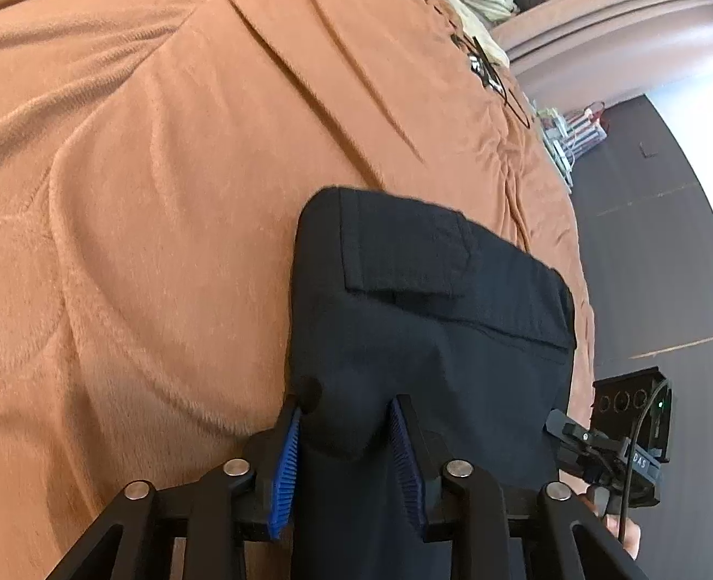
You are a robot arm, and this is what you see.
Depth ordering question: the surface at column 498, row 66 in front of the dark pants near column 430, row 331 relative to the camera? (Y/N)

N

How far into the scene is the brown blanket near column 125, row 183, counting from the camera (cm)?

Roughly 8.5 centimetres from the viewpoint.

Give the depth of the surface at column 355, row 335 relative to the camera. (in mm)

118 millimetres or so.

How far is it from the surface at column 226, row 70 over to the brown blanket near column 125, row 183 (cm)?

Roughly 7.9 centimetres.

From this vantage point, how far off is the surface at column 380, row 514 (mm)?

Estimated at 107 millimetres.

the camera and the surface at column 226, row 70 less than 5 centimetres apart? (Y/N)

N

